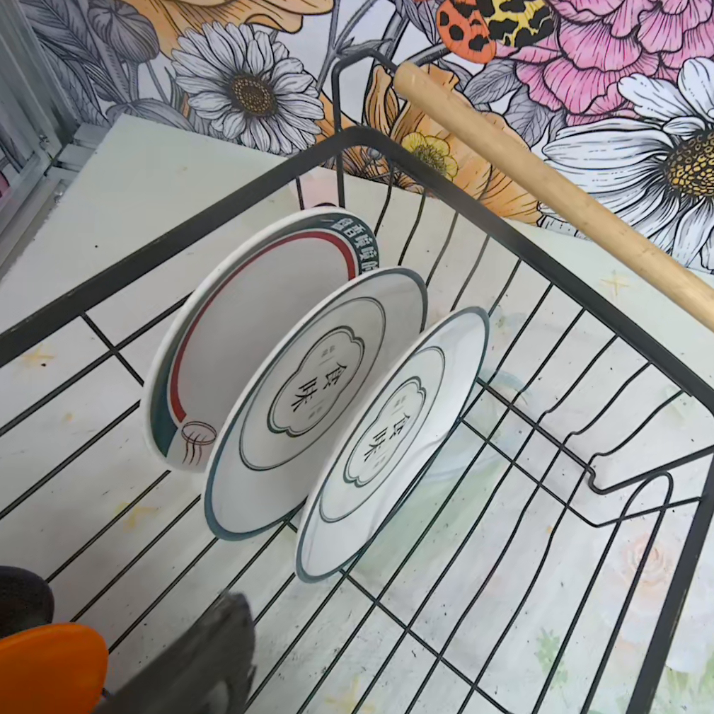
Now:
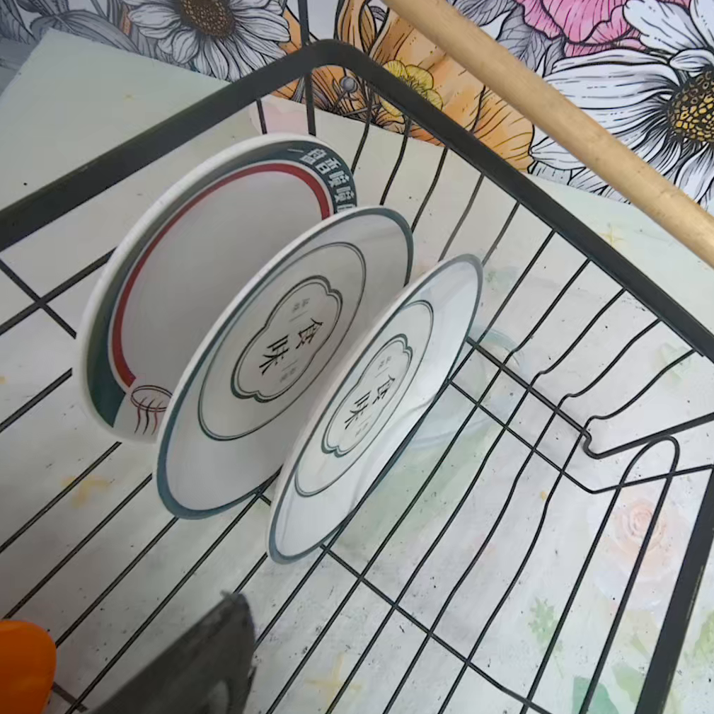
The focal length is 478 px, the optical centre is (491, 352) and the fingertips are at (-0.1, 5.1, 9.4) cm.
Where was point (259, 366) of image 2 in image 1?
[291, 404]
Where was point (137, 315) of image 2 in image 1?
[191, 361]
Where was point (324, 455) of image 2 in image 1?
[346, 485]
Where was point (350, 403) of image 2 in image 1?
[369, 438]
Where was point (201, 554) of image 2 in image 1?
[233, 576]
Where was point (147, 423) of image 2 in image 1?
[193, 455]
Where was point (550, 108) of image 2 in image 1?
[543, 182]
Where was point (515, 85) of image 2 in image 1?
[513, 163]
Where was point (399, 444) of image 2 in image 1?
[413, 477]
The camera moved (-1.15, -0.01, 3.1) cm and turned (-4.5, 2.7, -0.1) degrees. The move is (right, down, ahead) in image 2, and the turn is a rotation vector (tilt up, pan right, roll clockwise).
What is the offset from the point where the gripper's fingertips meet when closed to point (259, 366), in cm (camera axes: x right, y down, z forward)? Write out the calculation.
Match in image 1: (291, 404)
Lens distortion: small
Corrected for the turn = (291, 404) rotated by (4.5, -2.7, 0.1) degrees = (265, 367)
Disparity in x = 265 - 259 = 6 px, too small to triangulate
Depth by eye ≈ 24.0 cm
Right of the camera = (x - centre x) * depth / focal length = (259 - 491) * 24.0 / 478 = -11.6 cm
Down from the camera = (y - centre y) * depth / focal length = (366 - 352) * 24.0 / 478 = 0.7 cm
Offset = (right, down, depth) - fingertips = (-11.6, 0.7, 24.0) - (-0.1, 5.1, 9.4) = (-11.5, -4.4, 14.6) cm
Between the fingers? no
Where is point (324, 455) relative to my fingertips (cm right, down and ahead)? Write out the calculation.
Match in image 1: (346, 485)
Lens distortion: small
Corrected for the turn = (346, 485) rotated by (4.5, -2.7, 0.1) degrees = (324, 447)
Disparity in y = 447 - 455 = -8 px, too small to triangulate
Depth by eye ≈ 24.0 cm
Right of the camera ≈ -8.4 cm
Down from the camera ≈ 4.9 cm
Offset = (right, down, depth) - fingertips = (-8.4, 4.9, 24.0) - (-0.1, 5.1, 9.4) = (-8.3, -0.2, 14.6) cm
Between the fingers? no
